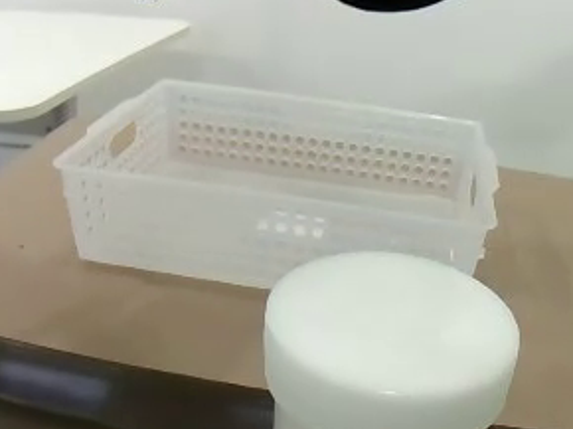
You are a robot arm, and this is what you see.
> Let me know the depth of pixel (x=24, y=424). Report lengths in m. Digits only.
0.336
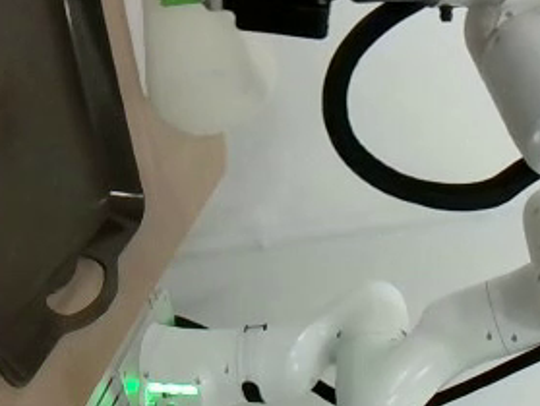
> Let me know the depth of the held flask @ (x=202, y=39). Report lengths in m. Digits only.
0.480
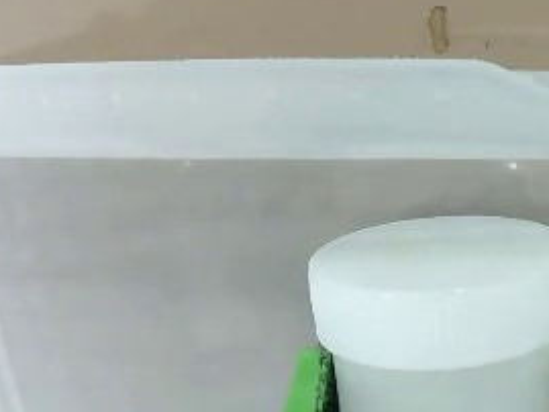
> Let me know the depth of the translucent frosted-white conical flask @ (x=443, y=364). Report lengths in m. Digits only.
0.124
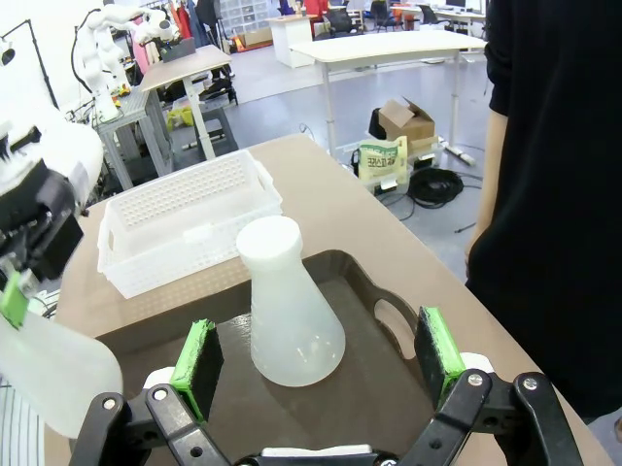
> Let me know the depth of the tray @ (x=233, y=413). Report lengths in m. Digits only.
0.335
